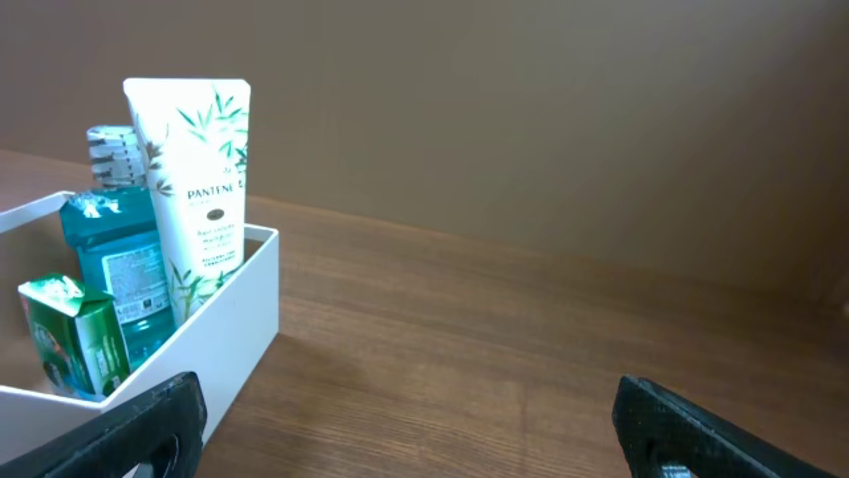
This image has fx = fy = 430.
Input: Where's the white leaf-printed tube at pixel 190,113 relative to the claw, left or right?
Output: Left.
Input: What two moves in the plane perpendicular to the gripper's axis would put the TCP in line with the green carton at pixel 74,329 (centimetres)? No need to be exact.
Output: Left 20 centimetres, down 8 centimetres.
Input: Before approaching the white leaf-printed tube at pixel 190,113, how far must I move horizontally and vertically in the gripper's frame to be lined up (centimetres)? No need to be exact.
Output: Left 14 centimetres, up 3 centimetres.
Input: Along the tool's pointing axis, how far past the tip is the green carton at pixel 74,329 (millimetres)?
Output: 125 millimetres.
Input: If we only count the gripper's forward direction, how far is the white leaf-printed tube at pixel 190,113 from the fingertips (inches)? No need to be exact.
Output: 8 inches.
